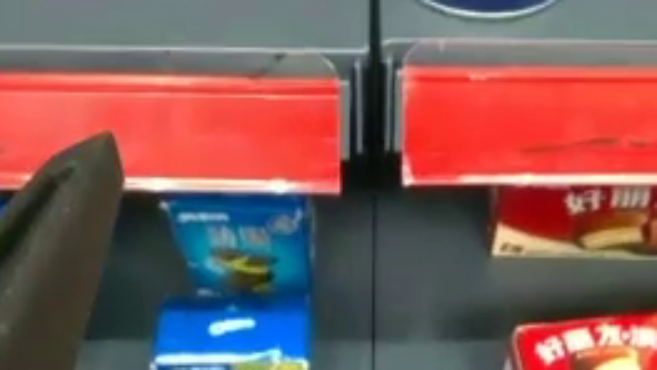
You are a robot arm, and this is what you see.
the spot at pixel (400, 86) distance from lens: 28.8 centimeters
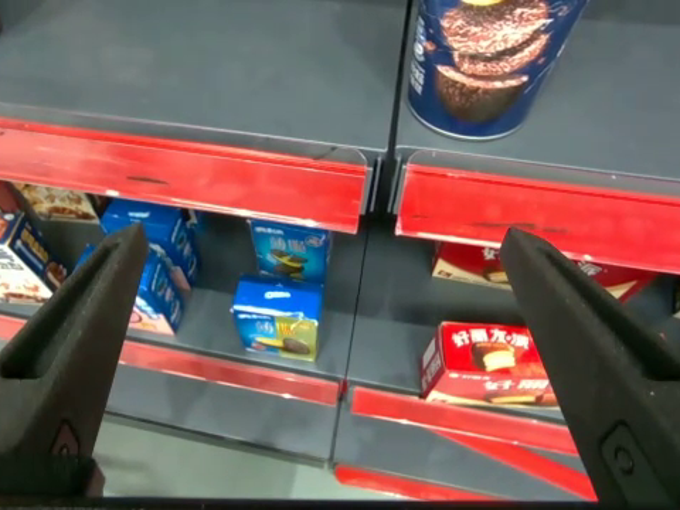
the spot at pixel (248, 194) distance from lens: 28.6 centimeters
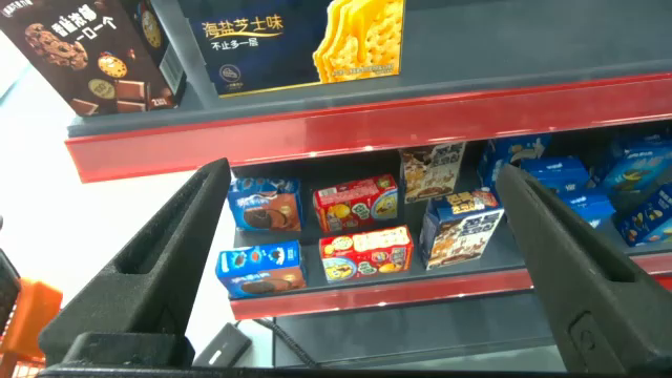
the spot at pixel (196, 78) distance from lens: 30.4 centimeters
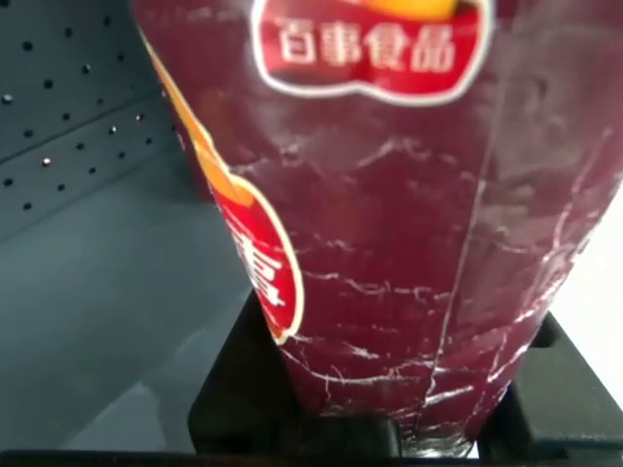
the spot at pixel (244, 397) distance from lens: 7.3 centimeters
